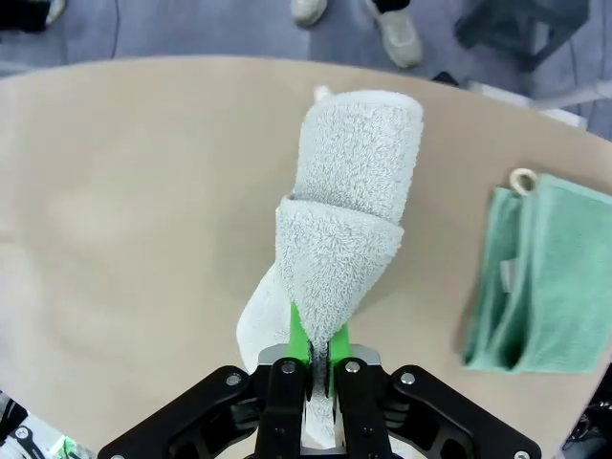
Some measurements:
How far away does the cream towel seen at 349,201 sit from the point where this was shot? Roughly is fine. About 13 cm.
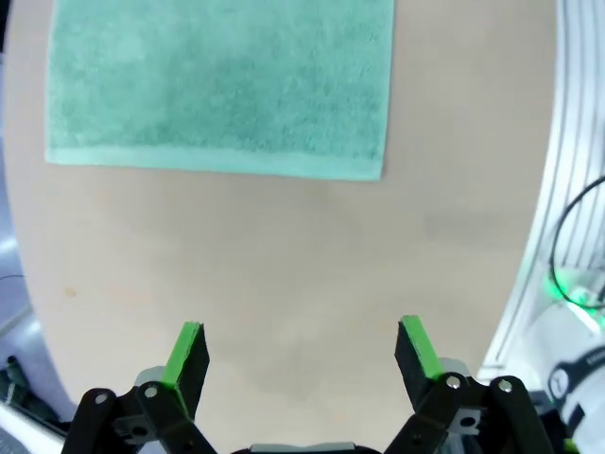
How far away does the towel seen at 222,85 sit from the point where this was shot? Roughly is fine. About 26 cm.
